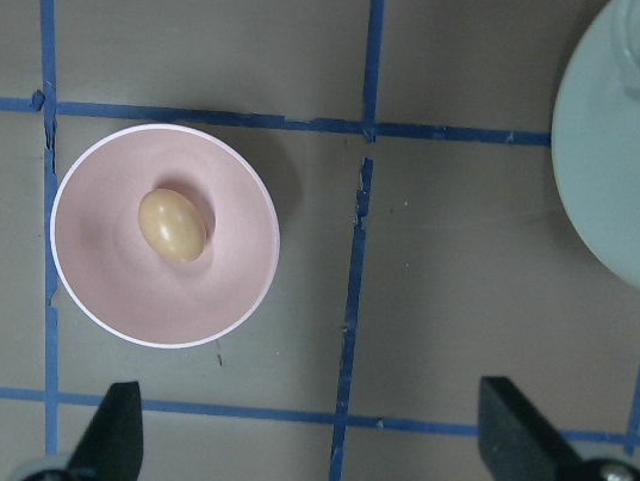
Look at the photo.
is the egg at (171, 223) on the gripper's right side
no
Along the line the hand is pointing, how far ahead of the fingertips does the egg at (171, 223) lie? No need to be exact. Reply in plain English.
Around 226 mm forward.
